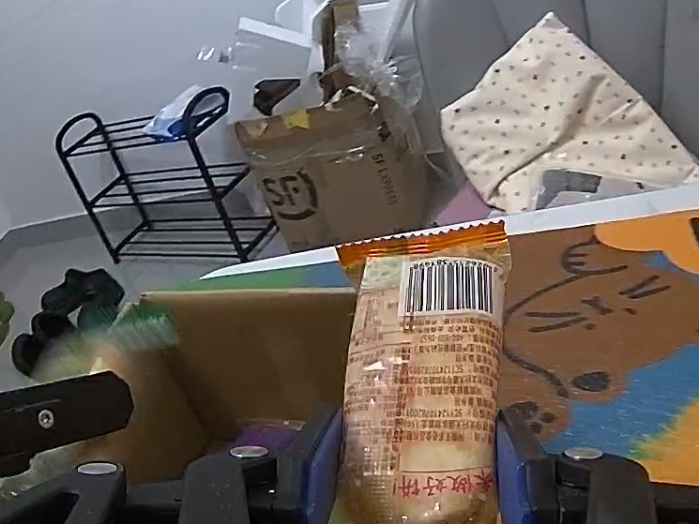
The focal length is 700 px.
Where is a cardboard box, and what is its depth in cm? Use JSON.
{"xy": [341, 171], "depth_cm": 178.4}
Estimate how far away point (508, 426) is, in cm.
12.8
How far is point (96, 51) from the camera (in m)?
2.051
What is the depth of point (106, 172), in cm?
230.8
